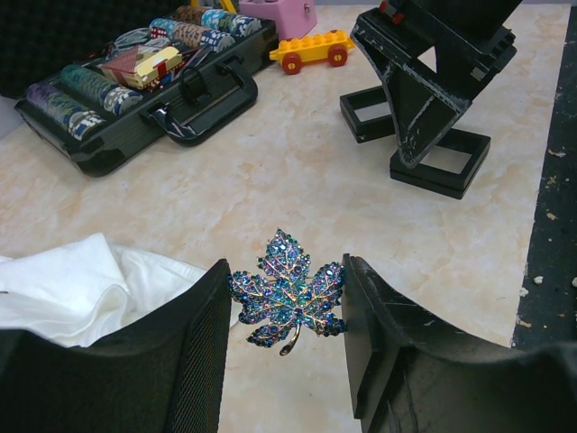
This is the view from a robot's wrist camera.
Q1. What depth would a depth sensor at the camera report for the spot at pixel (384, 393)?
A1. approx. 0.084 meters

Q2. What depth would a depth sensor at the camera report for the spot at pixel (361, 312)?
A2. approx. 0.108 meters

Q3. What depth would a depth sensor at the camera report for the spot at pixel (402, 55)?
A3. approx. 0.271 meters

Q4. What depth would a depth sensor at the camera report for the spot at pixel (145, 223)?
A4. approx. 0.401 meters

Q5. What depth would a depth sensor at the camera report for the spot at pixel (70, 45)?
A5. approx. 0.570 meters

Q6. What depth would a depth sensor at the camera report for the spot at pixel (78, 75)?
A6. approx. 0.522 meters

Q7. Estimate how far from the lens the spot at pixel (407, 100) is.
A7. approx. 0.299 meters

